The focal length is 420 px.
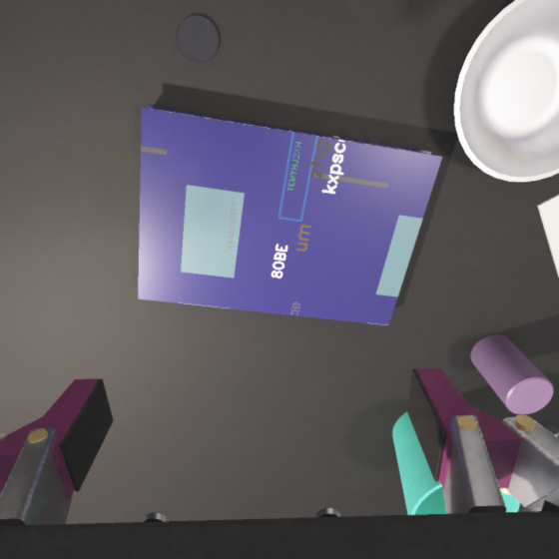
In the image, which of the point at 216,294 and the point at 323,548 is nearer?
the point at 323,548

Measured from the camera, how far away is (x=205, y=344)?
1.170 feet

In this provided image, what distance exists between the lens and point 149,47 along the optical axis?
0.848 ft

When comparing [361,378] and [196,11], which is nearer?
[196,11]

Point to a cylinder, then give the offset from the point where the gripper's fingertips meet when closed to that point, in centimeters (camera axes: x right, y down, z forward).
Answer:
[511,374], offset (18.8, 3.5, 18.7)

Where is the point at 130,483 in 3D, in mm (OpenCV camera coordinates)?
(-150, 205, 424)

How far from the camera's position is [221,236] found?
294mm

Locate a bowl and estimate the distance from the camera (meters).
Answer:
[513, 94], 0.280 meters

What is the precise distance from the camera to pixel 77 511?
0.437 meters

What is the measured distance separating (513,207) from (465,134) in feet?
0.269

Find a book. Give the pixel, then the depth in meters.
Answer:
(277, 217), 0.291 meters

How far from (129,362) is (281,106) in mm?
241

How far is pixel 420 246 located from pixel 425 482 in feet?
0.609

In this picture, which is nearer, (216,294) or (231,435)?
(216,294)

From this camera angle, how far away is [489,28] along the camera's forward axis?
0.242 m

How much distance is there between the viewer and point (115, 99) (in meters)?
0.270

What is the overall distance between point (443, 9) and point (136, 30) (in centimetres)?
18.8

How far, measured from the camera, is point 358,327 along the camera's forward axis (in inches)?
14.13

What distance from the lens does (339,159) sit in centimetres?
27.6

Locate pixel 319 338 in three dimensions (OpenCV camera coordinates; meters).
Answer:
(0.035, 0.051, 0.361)
